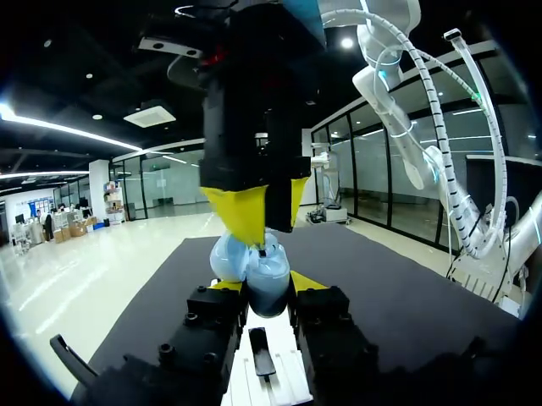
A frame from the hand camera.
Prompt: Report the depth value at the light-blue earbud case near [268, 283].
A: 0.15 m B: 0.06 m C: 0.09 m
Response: C: 0.09 m

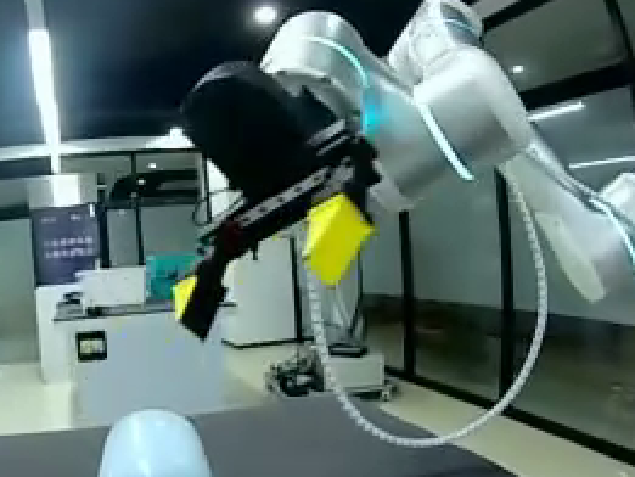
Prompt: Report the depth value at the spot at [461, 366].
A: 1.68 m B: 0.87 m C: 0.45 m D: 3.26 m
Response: D: 3.26 m

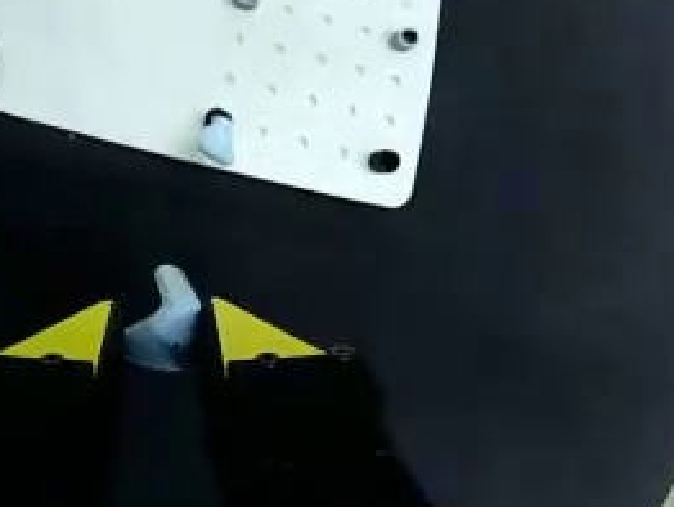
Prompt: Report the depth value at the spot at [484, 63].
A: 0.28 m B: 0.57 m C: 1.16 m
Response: A: 0.28 m

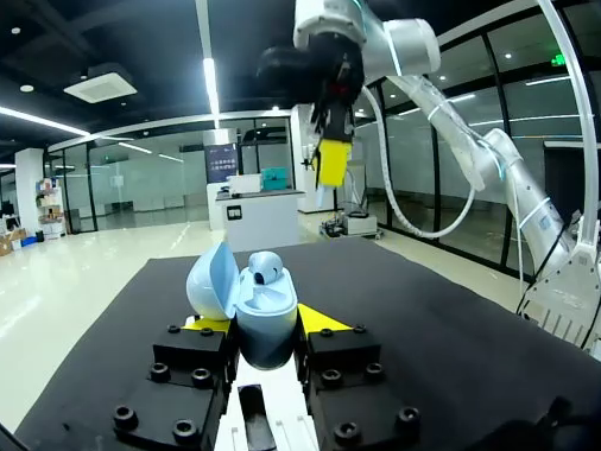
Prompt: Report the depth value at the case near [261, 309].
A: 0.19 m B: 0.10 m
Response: B: 0.10 m

